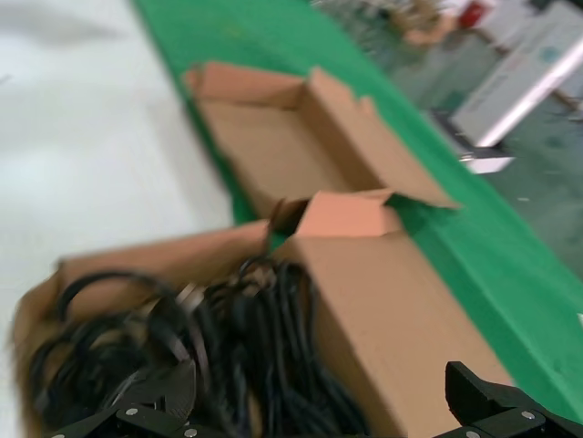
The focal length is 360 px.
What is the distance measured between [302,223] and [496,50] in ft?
23.150

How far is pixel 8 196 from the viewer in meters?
0.304

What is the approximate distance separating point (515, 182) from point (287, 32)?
2.827m

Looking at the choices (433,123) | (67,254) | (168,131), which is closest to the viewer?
(67,254)

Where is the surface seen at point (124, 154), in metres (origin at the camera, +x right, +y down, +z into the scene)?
(-0.185, -0.073, 0.389)

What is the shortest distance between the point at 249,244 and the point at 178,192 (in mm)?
115

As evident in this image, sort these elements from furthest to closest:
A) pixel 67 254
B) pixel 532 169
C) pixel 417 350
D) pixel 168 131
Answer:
pixel 532 169
pixel 168 131
pixel 417 350
pixel 67 254

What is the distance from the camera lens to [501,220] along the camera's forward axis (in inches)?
25.97

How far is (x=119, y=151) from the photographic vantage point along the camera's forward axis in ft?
1.279

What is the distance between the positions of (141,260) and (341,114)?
42.6 cm

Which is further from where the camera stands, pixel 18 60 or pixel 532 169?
pixel 532 169

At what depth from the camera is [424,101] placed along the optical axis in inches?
133.58

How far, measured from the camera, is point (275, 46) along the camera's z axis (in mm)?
734

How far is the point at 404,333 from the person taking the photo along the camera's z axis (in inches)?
14.45

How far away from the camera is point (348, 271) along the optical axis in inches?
14.85

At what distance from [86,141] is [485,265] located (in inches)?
22.15

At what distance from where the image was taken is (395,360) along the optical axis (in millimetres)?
326

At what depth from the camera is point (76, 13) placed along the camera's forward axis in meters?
0.522

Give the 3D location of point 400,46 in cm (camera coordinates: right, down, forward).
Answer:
(128.4, -210.1, 425.7)

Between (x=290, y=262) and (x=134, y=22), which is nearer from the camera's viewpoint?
(x=290, y=262)

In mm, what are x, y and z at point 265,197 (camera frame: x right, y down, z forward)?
(-29, -24, 367)

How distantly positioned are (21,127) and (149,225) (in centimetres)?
16.6

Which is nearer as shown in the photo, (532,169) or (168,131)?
(168,131)
